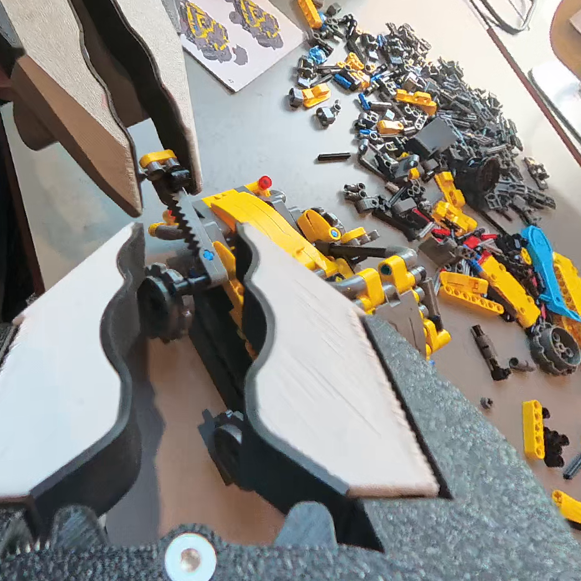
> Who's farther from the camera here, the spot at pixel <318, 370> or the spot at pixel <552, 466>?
the spot at pixel <552, 466>
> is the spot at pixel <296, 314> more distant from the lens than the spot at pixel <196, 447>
no
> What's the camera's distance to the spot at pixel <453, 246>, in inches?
13.8 in
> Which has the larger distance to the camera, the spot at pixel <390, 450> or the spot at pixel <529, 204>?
the spot at pixel <529, 204>
